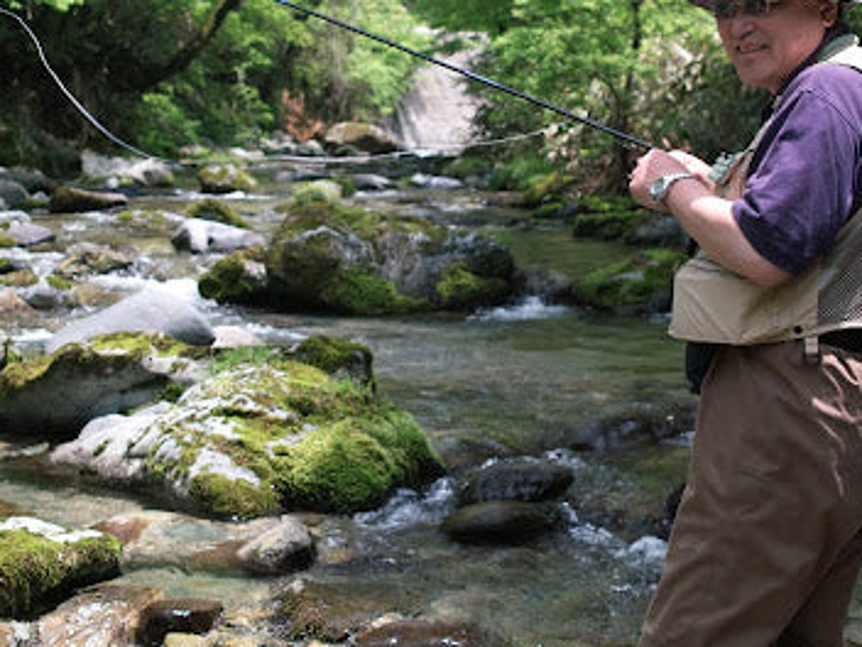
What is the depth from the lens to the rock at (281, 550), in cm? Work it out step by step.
Edges: (236, 551), (317, 551)
True size across the line of sight ≈ 31.8 cm
Size in pixels = 317 - 236 = 81 px
Focal length ≈ 1220 px
Distance from the camera = focal length · true size / size in pixels = 1220 · 31.8 / 81 = 479.0 cm
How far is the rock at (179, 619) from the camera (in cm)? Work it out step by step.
Edges: (135, 627), (223, 607)
True size across the line of sight ≈ 30.2 cm
Size in pixels = √((223 - 135)² + (627 - 607)²) = 90 px
Distance from the camera = focal length · true size / size in pixels = 1220 · 30.2 / 90 = 409.4 cm
